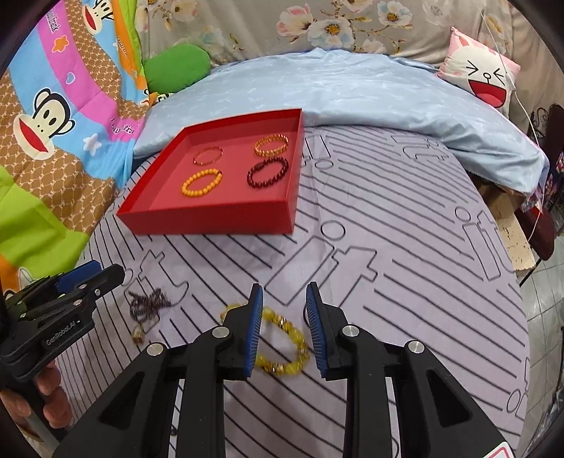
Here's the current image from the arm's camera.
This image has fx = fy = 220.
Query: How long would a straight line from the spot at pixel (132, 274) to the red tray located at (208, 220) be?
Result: 13.5 centimeters
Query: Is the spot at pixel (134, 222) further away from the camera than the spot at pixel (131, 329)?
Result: yes
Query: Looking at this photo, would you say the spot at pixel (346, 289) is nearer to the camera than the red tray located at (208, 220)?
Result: yes
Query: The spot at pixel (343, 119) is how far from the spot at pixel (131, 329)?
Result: 45.4 centimeters
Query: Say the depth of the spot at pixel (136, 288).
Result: 22.1 centimeters
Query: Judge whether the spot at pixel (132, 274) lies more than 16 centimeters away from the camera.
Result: yes
